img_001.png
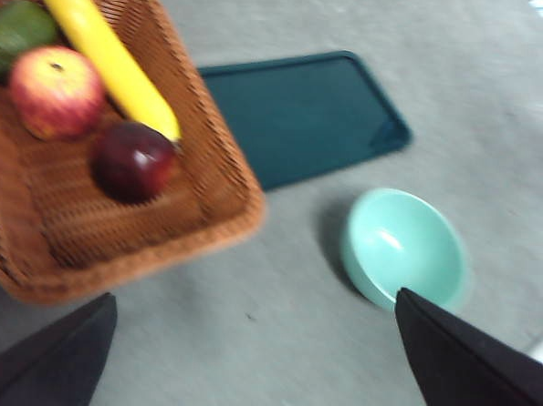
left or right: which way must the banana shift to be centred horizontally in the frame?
Right
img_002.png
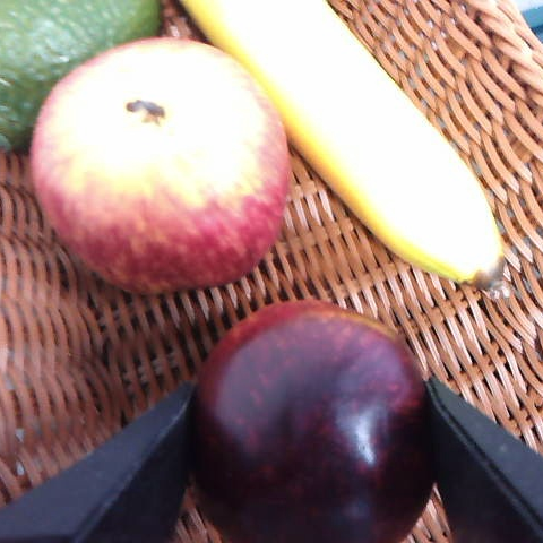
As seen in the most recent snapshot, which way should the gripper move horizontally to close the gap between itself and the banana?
Right
